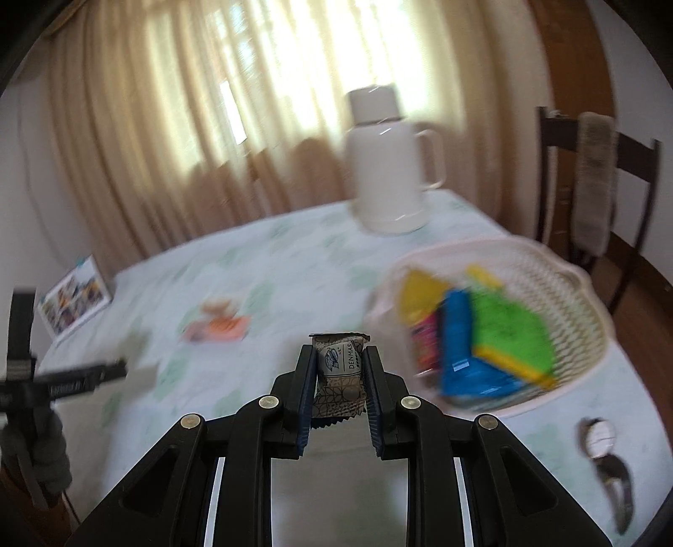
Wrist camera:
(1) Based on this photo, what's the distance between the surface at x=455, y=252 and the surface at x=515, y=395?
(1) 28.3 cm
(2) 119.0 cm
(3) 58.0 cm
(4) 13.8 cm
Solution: 4
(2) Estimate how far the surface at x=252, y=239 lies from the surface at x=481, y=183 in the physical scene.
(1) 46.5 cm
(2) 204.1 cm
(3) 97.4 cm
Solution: 3
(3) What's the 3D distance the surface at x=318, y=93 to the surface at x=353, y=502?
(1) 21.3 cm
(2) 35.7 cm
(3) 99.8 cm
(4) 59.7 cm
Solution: 3
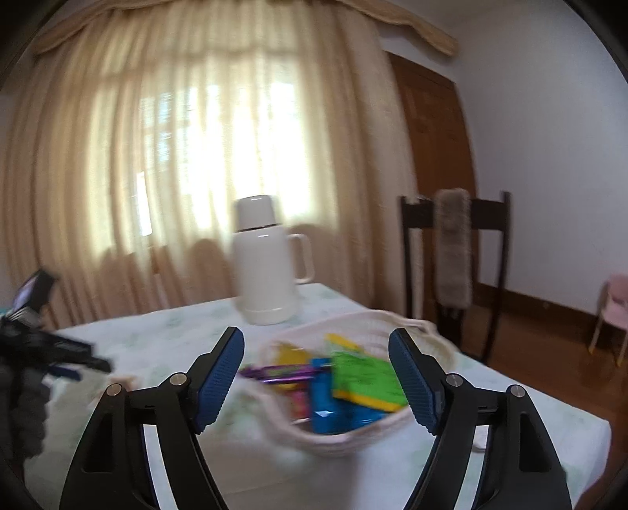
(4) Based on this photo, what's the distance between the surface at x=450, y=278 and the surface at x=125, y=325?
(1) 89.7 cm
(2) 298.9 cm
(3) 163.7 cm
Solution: 1
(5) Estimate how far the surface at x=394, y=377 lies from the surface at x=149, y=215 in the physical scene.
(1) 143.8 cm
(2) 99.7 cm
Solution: 2
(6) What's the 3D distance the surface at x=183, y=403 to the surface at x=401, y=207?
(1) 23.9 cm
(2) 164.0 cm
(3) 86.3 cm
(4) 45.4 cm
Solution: 3
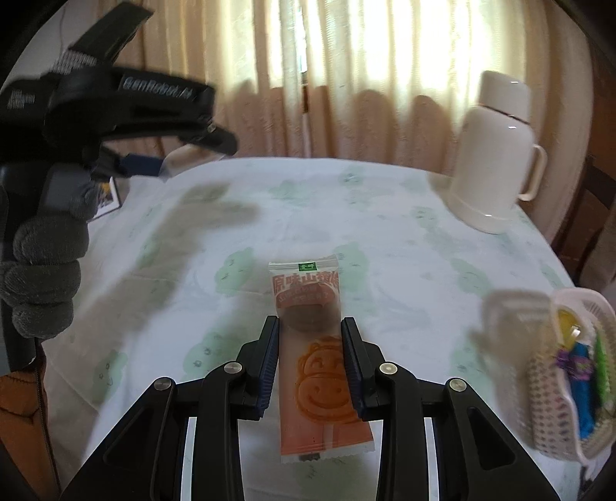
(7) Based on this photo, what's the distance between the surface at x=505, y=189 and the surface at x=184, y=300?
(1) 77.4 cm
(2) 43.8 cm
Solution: 2
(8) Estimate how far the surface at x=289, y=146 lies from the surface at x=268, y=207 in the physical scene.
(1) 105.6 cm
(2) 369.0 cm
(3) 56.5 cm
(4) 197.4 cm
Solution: 3
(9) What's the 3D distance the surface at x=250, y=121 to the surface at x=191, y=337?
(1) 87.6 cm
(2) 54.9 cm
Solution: 1
